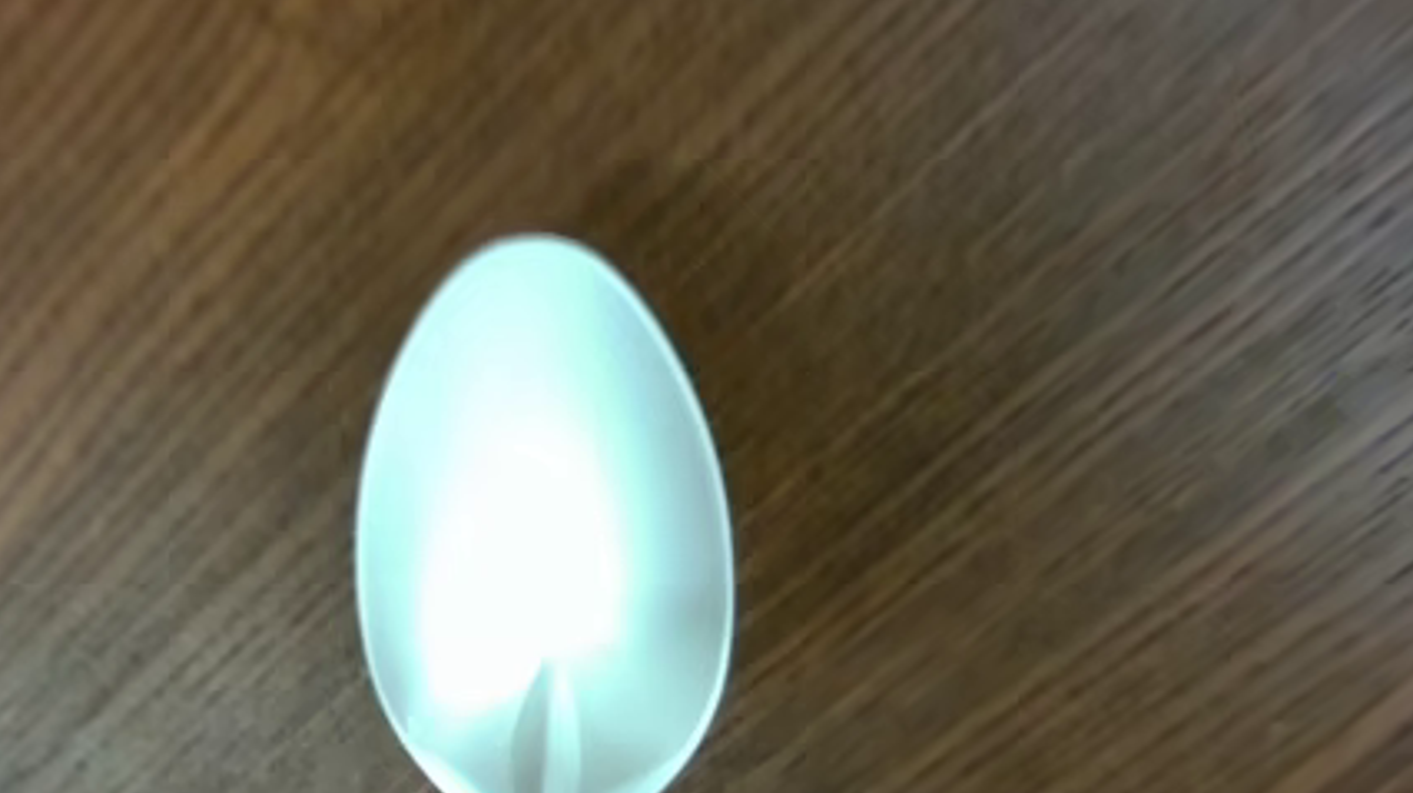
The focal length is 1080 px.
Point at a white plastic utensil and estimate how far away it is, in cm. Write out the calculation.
Pixel: (545, 539)
Edge pixels: (376, 688), (718, 688)
Size in the image = 718 − 376 = 342 px
True size ≈ 3.6 cm
Depth = focal length × true size ÷ size in the image = 1080 × 3.6 ÷ 342 = 11.4 cm
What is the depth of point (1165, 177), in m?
0.10
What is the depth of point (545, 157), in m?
0.11
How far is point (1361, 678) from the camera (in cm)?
11.4
